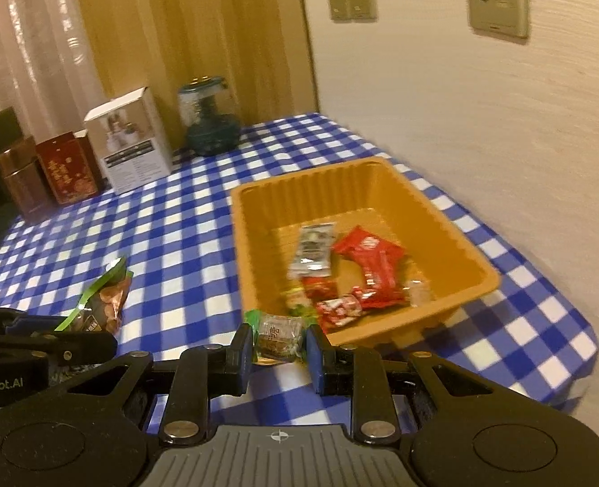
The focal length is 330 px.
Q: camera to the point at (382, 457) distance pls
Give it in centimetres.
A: 4.9
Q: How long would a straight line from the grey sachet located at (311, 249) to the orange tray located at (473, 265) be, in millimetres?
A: 176
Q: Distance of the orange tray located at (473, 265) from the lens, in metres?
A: 0.268
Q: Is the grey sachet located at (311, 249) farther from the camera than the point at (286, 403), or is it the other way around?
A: grey sachet located at (311, 249)
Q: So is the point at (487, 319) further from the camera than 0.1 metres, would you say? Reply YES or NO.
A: YES.
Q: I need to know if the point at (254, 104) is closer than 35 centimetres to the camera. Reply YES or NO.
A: NO.
